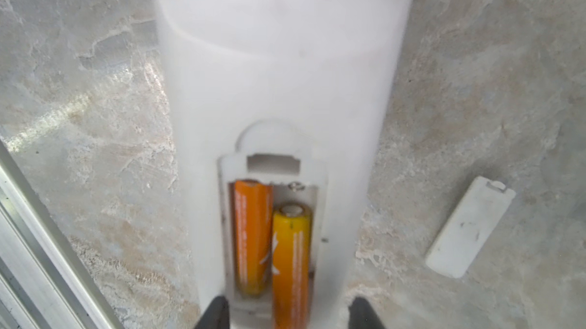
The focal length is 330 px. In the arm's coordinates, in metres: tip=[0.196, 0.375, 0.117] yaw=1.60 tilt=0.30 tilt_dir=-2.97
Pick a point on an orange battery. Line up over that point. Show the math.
Orange battery: at (250, 192)
Where the gripper would land: (285, 315)
Offset right in the picture ≈ -0.008 m
Offset up in the picture ≈ 0.038 m
Picture right, in the arm's axes = (cos(yaw), sin(yaw)) = (cos(1.60), sin(1.60)) = (-0.029, 1.000)
Picture up, in the arm's axes = (-sin(yaw), cos(yaw)) = (-1.000, -0.029)
Move = offset right × picture right + offset up × picture up = -0.008 × (-0.029, 1.000) + 0.038 × (-1.000, -0.029) = (-0.038, -0.009) m
New position = tip + move = (0.196, 0.375) + (-0.038, -0.009) = (0.158, 0.366) m
Distance to move = √((-0.038)² + (-0.009)²) = 0.039 m
Lined up to begin with (within 0.02 m)? 0.039 ≥ 0.02, so no
